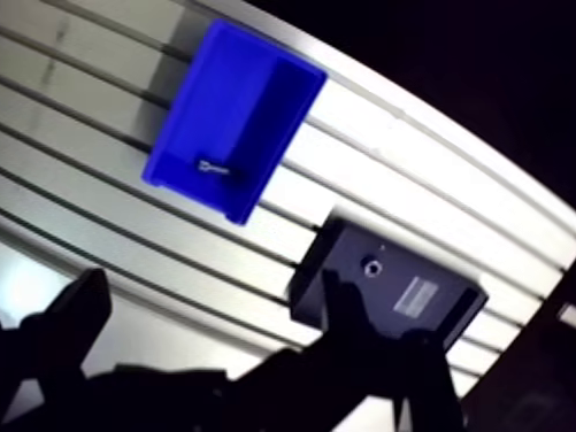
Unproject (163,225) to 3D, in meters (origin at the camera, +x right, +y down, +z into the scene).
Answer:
(-0.134, 0.010, 0.463)

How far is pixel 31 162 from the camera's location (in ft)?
1.400

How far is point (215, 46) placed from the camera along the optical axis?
39.0 cm

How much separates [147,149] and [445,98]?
3.691 ft

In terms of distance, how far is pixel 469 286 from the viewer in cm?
49.7

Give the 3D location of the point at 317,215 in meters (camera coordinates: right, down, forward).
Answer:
(0.032, -0.001, 0.466)

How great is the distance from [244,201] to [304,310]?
0.165 m

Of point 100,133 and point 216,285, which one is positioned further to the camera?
point 216,285

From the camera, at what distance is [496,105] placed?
130.1 cm

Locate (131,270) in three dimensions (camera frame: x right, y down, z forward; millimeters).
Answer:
(-180, 62, 482)

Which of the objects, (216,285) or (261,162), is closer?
(261,162)

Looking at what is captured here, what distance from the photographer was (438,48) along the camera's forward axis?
4.030ft

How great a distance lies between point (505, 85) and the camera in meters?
1.276

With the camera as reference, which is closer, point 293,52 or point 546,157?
point 293,52

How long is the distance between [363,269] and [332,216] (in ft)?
0.223

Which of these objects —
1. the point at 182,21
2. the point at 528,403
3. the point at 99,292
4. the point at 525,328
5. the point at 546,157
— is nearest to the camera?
the point at 99,292

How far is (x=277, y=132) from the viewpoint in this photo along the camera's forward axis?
0.384 meters

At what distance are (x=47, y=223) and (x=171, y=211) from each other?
0.154 metres

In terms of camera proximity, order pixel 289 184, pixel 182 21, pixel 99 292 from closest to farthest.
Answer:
pixel 99 292 → pixel 182 21 → pixel 289 184

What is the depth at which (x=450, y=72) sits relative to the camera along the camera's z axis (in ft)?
4.131

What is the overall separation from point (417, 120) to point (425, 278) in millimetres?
186

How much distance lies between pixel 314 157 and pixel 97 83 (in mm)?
235

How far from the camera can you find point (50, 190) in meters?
0.440
